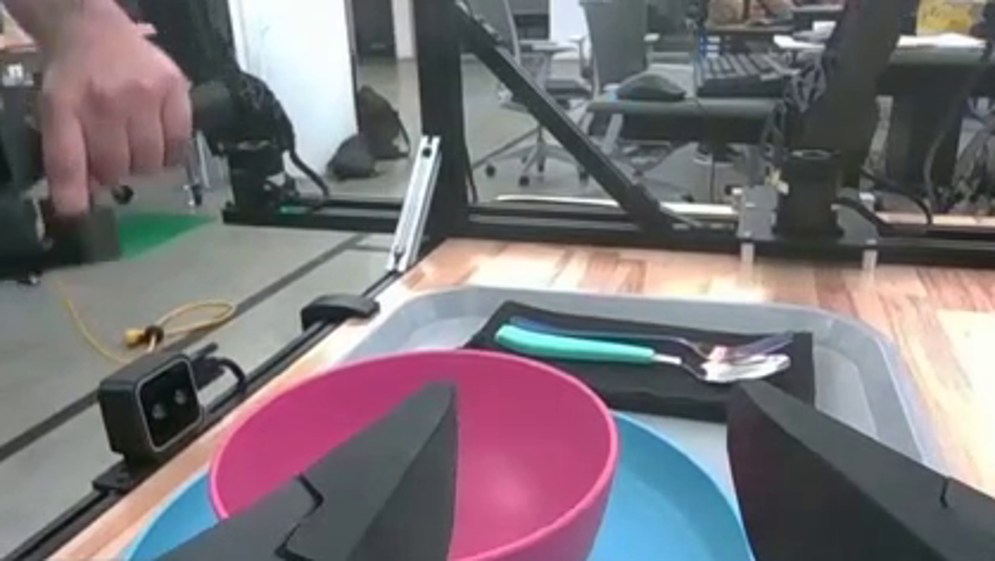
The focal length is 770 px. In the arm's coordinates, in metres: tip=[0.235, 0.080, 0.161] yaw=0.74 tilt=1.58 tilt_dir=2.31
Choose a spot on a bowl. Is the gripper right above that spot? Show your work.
Bowl: pixel (535, 421)
Where the gripper would land: below the image
Gap right in the image ≈ -0.002 m
Gap up in the image ≈ 0.210 m
Image right, in the arm's axes = (cos(yaw), sin(yaw)) = (cos(0.74), sin(0.74)) = (0.738, 0.674)
Image up, in the arm's axes = (-sin(yaw), cos(yaw)) = (-0.674, 0.738)
Move = gap right × image right + gap up × image up = -0.002 × (0.738, 0.674) + 0.210 × (-0.674, 0.738) = (-0.143, 0.154) m
Target = tip + move = (0.235, 0.080) + (-0.143, 0.154) = (0.092, 0.234) m
Length of the move = √((-0.143)² + 0.154²) = 0.210 m
Lined up (within 0.02 m)? 0.210 ≥ 0.02, so no
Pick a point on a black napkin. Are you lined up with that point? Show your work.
Black napkin: pixel (663, 391)
Where the gripper would land: below the image
Gap right in the image ≈ 0.083 m
Gap up in the image ≈ 0.336 m
Image right, in the arm's axes = (cos(yaw), sin(yaw)) = (cos(0.74), sin(0.74)) = (0.738, 0.674)
Image up, in the arm's axes = (-sin(yaw), cos(yaw)) = (-0.674, 0.738)
Move = gap right × image right + gap up × image up = 0.083 × (0.738, 0.674) + 0.336 × (-0.674, 0.738) = (-0.165, 0.304) m
Target = tip + move = (0.235, 0.080) + (-0.165, 0.304) = (0.070, 0.384) m
Length of the move = √((-0.165)² + 0.304²) = 0.346 m
Lined up (within 0.02 m)? 0.346 ≥ 0.02, so no
